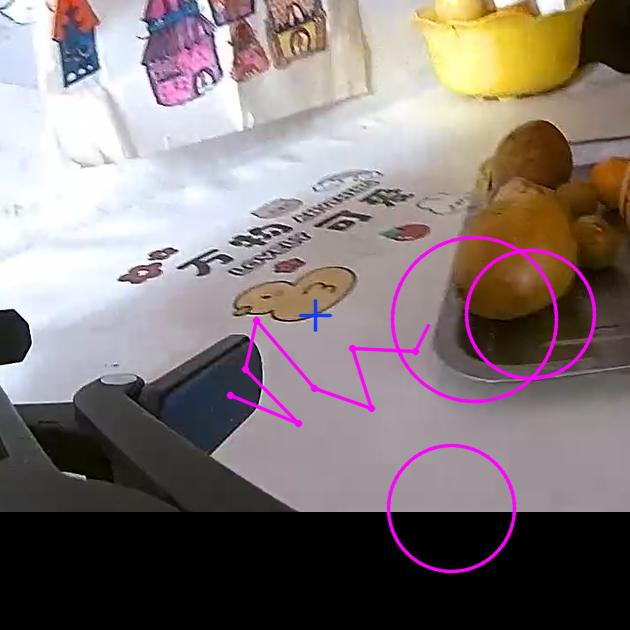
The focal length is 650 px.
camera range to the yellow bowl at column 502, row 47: 0.640 metres
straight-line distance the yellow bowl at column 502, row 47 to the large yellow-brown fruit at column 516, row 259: 0.439 metres
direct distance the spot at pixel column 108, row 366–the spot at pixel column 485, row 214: 0.207 metres
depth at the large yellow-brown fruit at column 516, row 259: 0.274 metres
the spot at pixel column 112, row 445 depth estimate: 0.077 metres
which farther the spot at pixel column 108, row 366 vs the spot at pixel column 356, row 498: The spot at pixel column 108, row 366
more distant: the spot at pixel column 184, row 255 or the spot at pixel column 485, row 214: The spot at pixel column 184, row 255
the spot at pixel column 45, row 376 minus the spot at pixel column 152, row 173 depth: -0.248 metres
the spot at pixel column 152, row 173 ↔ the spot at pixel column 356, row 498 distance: 0.423 metres
